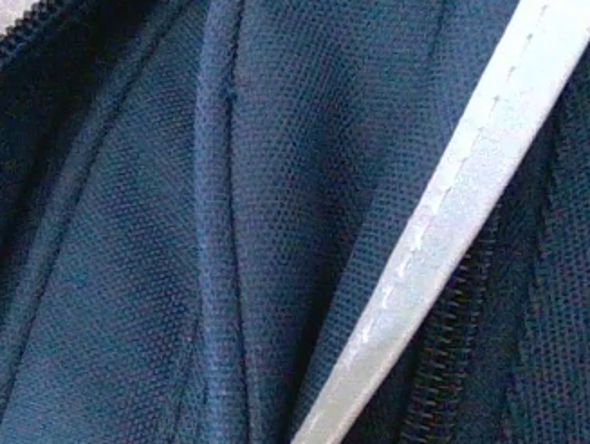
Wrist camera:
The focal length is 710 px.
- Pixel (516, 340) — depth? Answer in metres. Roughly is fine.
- 0.10 m
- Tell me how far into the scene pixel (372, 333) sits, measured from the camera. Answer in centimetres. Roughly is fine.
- 7 cm
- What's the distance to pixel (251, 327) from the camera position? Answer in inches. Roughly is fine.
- 3 in
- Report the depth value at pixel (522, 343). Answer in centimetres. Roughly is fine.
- 10 cm
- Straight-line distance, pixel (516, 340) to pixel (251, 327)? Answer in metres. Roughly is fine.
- 0.04 m
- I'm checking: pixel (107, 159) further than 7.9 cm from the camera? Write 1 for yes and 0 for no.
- 1
